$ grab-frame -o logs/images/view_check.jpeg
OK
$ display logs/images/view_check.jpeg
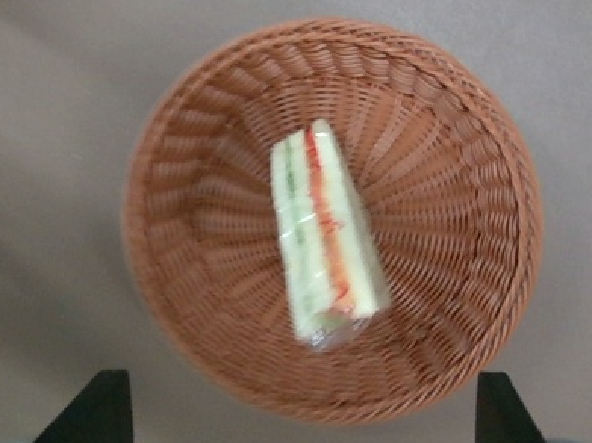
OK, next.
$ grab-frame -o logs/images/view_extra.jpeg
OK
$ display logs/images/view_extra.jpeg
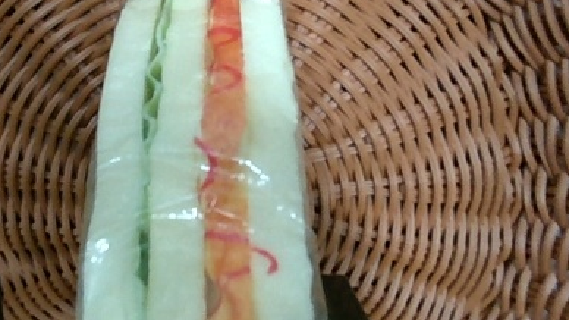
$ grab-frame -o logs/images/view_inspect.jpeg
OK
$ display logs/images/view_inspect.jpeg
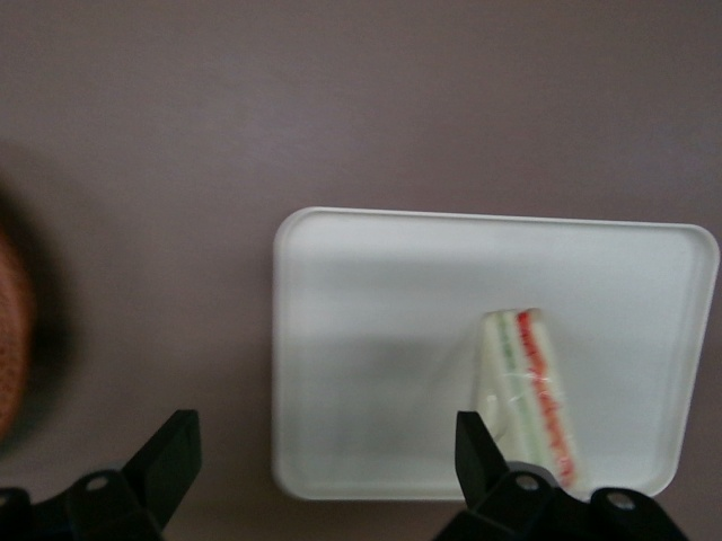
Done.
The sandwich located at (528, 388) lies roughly 217 millimeters from the fingertips.
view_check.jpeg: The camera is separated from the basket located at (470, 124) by 399 millimeters.
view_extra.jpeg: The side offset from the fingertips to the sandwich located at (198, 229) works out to 10 millimeters right.
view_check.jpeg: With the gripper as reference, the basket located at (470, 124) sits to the right.
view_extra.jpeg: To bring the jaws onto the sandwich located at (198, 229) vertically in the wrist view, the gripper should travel 32 millimeters up.
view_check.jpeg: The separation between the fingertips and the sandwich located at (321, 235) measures 207 millimeters.
